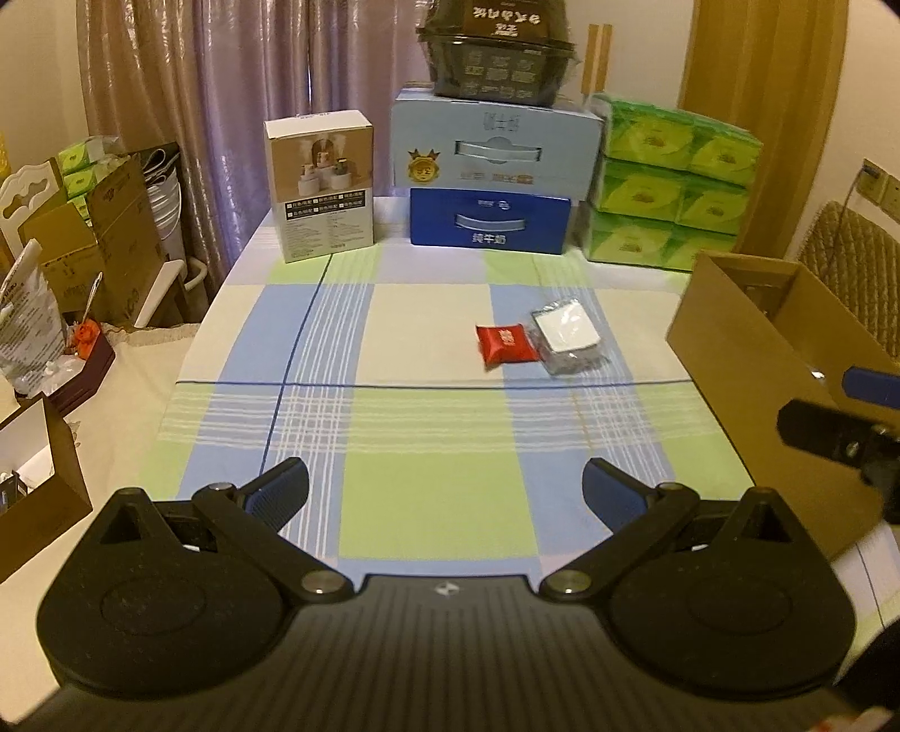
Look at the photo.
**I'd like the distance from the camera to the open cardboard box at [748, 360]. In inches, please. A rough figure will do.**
13 in

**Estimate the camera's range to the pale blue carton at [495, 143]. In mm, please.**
485 mm

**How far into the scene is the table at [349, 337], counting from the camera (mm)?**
441 mm

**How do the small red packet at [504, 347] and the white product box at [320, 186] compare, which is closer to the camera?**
the small red packet

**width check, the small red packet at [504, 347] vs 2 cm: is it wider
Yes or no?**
yes

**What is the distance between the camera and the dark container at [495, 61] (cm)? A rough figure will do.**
41 cm

